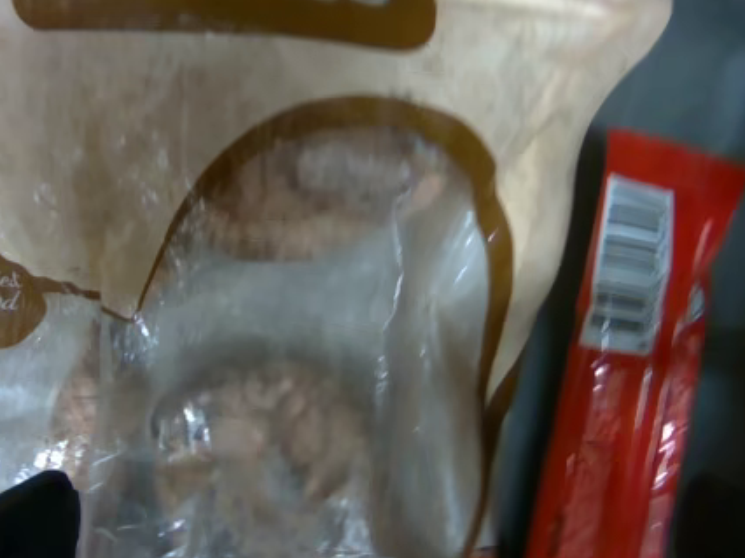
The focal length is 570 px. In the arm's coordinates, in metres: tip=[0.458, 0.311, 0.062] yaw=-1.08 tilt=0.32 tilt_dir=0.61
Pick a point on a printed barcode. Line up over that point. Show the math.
Printed barcode: at (635, 242)
Spot straight below the gripper: (371, 453)
Offset right in the image ≈ 0.053 m
Offset up in the image ≈ 0.043 m
Image right, in the arm's axes = (cos(yaw), sin(yaw)) = (cos(-1.08), sin(-1.08)) = (0.471, -0.882)
Image up, in the arm's axes = (-sin(yaw), cos(yaw)) = (0.882, 0.471)
Move = offset right × image right + offset up × image up = 0.053 × (0.471, -0.882) + 0.043 × (0.882, 0.471) = (0.063, -0.026) m
New position = tip + move = (0.458, 0.311) + (0.063, -0.026) = (0.521, 0.285) m
Distance to move = √(0.063² + (-0.026)²) = 0.068 m
Lined up already (within 0.02 m)? 0.068 ≥ 0.02, so no
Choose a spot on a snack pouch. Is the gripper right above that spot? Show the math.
Snack pouch: at (226, 179)
Spot straight below the gripper: (371, 453)
Offset right in the image ≈ -0.031 m
Offset up in the image ≈ 0.055 m
Image right, in the arm's axes = (cos(yaw), sin(yaw)) = (cos(-1.08), sin(-1.08)) = (0.471, -0.882)
Image up, in the arm's axes = (-sin(yaw), cos(yaw)) = (0.882, 0.471)
Move = offset right × image right + offset up × image up = -0.031 × (0.471, -0.882) + 0.055 × (0.882, 0.471) = (0.034, 0.053) m
New position = tip + move = (0.458, 0.311) + (0.034, 0.053) = (0.492, 0.364) m
Distance to move = √(0.034² + 0.053²) = 0.063 m
Lined up (within 0.02 m)? 0.063 ≥ 0.02, so no
